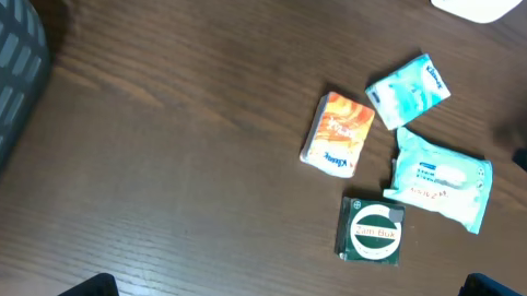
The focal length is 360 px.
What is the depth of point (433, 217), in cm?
40.4
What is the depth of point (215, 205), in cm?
35.0
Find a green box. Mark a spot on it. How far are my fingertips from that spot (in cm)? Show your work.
Where the fingertips would meet: at (282, 294), depth ≈ 9.5 cm
Green box: at (372, 218), depth ≈ 36.0 cm
Forward = object depth − fingertip depth = 36.0 − 9.5 = 26.5 cm
Right of the fingertips ≈ 8.8 cm
Down from the fingertips ≈ 1.7 cm
Distance = √(forward² + right² + down²) = √(26.5² + 8.8² + 1.7²) = 28.0 cm
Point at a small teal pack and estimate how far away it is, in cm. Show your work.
Position in the image: (410, 91)
Edge pixels: (377, 111), (439, 74)
Apparent span = √((439 − 377)² + (111 − 74)²) = 72 px
Actual span ≈ 7.7 cm
Distance = focal length × actual span ÷ apparent span = 360 × 7.7 ÷ 72 = 38.5 cm
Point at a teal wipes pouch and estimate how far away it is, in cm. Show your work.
Position in the image: (442, 179)
Edge pixels: (396, 163), (487, 200)
Apparent span = √((487 − 396)² + (200 − 163)²) = 98 px
Actual span ≈ 10.9 cm
Distance = focal length × actual span ÷ apparent span = 360 × 10.9 ÷ 98 = 40.0 cm
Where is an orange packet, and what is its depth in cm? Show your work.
Position in the image: (342, 120)
Edge pixels: (324, 171), (351, 100)
Apparent span = √((351 − 324)² + (171 − 100)²) = 76 px
Actual span ≈ 7.5 cm
Distance = focal length × actual span ÷ apparent span = 360 × 7.5 ÷ 76 = 35.5 cm
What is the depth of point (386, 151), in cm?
39.3
